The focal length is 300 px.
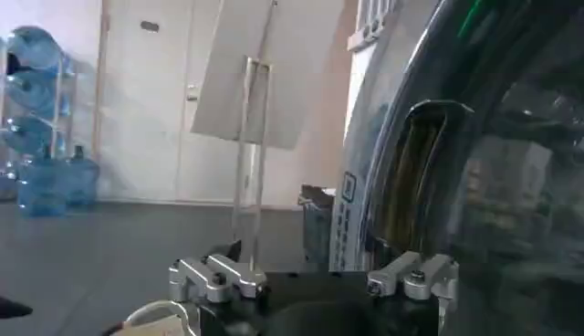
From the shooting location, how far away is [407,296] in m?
0.132

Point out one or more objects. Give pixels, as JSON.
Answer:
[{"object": "door", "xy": [511, 183]}]
